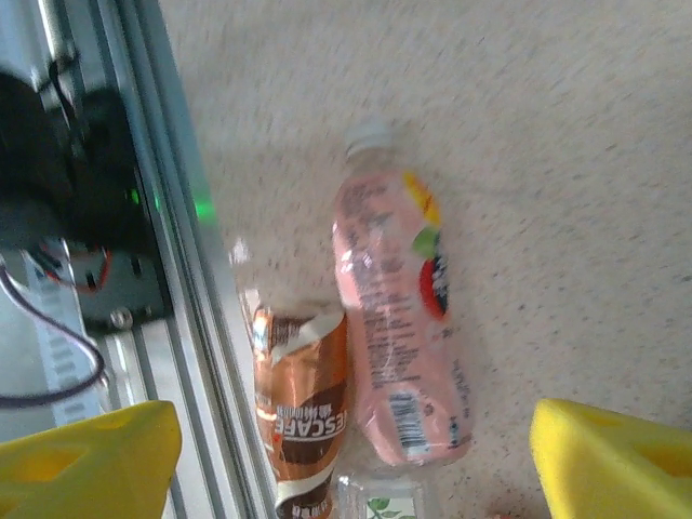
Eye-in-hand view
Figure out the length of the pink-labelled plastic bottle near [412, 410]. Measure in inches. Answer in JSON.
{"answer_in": 8.1}
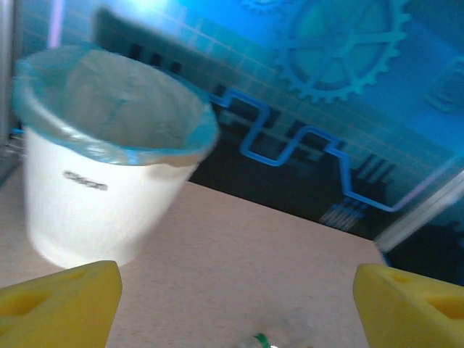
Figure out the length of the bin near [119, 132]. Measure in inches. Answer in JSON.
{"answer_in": 14.2}
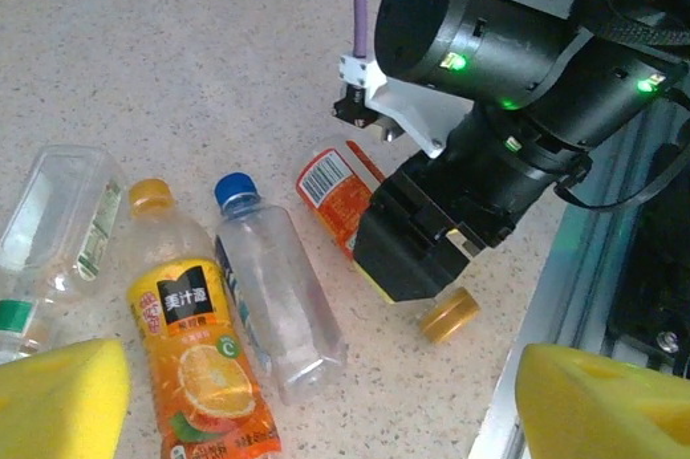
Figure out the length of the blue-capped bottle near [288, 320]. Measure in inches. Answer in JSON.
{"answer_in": 6.4}
